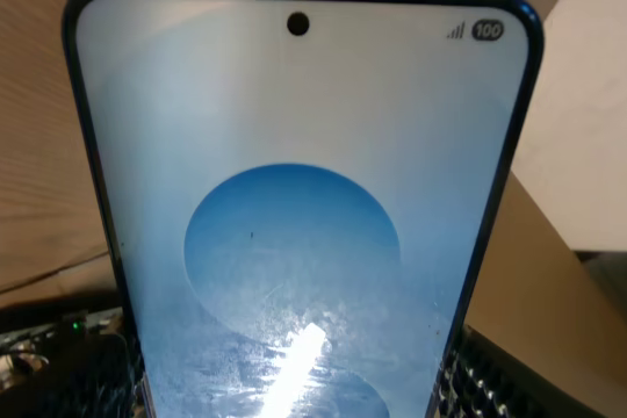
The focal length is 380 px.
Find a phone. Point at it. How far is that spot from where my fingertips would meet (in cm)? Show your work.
Where the fingertips would meet: pixel (291, 343), depth ≈ 9.5 cm
Phone: pixel (301, 125), depth ≈ 6.8 cm
Forward = object depth - fingertip depth = 6.8 - 9.5 = -2.7 cm
Right of the fingertips ≈ 0.2 cm
Down from the fingertips ≈ -4.9 cm
Distance = sqrt(forward^2 + right^2 + down^2) = sqrt((-2.7)^2 + 0.2^2 + (-4.9)^2) = 5.6 cm
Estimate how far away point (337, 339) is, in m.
0.09
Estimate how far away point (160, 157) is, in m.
0.07
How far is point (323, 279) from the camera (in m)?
0.08
